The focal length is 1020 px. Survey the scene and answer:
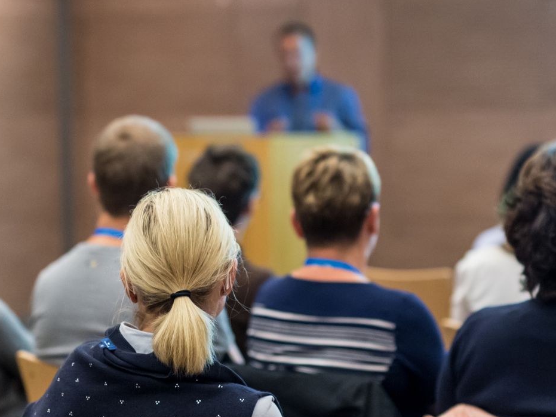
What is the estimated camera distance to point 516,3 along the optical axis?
5922 millimetres

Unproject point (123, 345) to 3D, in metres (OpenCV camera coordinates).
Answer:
(-0.25, 0.22, 1.65)

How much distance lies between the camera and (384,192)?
21.1ft

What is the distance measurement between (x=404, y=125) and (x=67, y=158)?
2610mm

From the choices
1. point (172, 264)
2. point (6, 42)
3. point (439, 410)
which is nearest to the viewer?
point (172, 264)

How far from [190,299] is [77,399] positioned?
0.24 m

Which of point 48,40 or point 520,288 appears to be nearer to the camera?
point 520,288

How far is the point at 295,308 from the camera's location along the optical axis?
2359 mm

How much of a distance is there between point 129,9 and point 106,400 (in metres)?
5.93

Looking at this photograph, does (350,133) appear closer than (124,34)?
Yes

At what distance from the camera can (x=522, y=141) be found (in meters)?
6.00

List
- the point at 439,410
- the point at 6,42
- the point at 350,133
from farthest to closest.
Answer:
1. the point at 6,42
2. the point at 350,133
3. the point at 439,410

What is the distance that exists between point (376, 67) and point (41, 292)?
391cm

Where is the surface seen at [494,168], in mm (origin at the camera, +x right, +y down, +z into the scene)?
(1311, -245, 6096)

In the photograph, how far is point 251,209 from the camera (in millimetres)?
3149

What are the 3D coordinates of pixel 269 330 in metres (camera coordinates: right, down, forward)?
(-0.02, 0.29, 2.40)

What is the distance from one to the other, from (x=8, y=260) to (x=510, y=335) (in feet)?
18.6

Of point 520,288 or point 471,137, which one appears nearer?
point 520,288

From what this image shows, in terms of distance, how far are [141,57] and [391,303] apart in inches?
207

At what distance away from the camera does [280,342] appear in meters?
2.37

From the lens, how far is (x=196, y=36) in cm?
701

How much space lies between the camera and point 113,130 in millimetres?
2925

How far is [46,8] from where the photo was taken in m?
7.27
